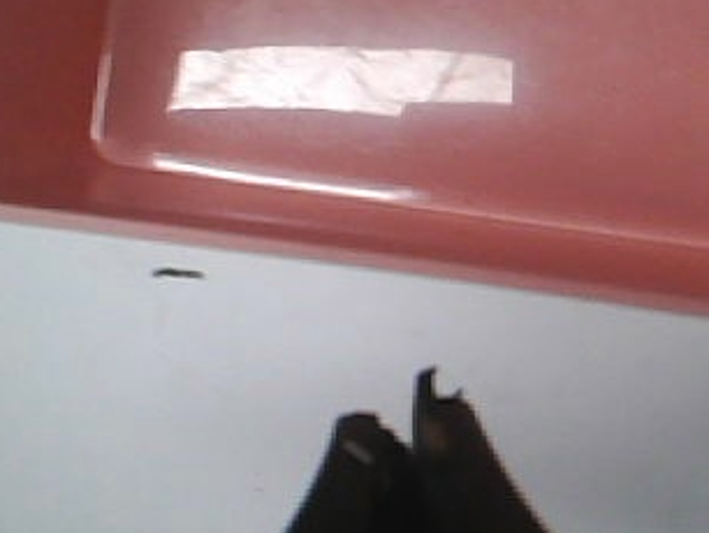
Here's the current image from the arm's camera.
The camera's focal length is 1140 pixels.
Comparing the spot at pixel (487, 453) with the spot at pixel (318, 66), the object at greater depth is the spot at pixel (318, 66).
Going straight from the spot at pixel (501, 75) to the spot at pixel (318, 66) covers 55 mm.
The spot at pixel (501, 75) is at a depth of 334 mm.
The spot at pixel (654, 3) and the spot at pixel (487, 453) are 257 mm apart.
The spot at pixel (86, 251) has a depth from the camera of 355 mm.
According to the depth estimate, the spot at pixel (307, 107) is 340 mm from the camera.
